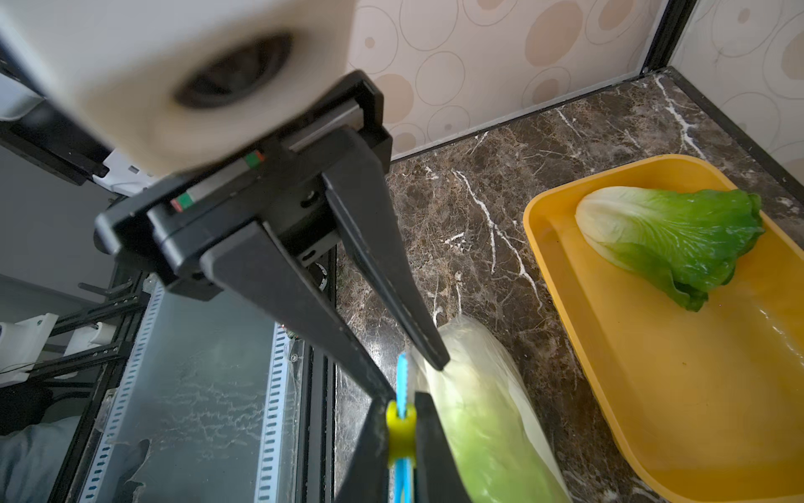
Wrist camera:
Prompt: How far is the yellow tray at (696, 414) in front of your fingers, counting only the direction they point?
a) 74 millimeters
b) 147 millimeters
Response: b)

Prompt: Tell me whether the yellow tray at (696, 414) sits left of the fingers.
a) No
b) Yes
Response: a)

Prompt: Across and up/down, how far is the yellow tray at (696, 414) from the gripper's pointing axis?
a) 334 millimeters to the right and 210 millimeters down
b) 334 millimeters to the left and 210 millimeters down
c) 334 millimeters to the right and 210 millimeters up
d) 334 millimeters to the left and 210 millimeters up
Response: a)

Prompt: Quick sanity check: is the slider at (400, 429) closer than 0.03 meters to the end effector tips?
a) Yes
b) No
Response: a)

